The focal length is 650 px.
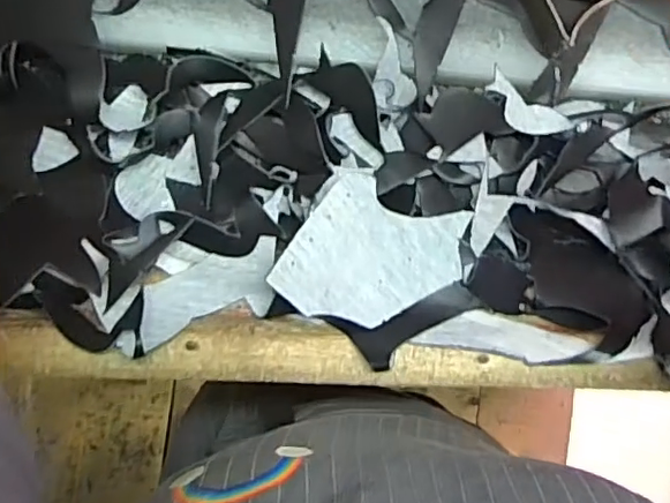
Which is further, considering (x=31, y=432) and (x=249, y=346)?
(x=31, y=432)

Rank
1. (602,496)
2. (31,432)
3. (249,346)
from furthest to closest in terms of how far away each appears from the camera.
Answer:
(31,432)
(249,346)
(602,496)

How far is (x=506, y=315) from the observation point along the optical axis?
1.601ft

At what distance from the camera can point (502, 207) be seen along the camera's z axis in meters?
0.47

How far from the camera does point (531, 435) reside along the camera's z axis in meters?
1.36

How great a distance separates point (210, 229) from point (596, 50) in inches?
12.69

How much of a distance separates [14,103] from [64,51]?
0.06 metres

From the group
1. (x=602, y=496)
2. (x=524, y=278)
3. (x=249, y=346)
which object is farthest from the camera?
(x=524, y=278)

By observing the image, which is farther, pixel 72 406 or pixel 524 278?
pixel 72 406

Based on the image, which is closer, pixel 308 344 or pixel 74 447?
pixel 308 344

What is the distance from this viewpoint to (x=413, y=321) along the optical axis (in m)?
0.46

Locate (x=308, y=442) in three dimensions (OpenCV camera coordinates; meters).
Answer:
(-0.012, 0.091, 0.309)

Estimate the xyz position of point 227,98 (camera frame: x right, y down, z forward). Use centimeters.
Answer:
(-7.9, -11.3, 48.6)

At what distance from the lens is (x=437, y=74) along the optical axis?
47.6cm

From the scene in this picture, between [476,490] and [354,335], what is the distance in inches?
7.42

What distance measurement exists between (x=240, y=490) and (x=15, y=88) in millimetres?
354

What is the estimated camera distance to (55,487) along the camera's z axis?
49.91 inches

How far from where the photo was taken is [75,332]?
17.21 inches

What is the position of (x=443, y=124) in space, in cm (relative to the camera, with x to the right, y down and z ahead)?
(8.2, -9.6, 48.3)

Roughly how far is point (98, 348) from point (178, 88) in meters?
0.19

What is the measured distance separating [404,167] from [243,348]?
0.18 metres

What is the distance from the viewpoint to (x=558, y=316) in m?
0.48

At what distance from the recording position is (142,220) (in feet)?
1.53
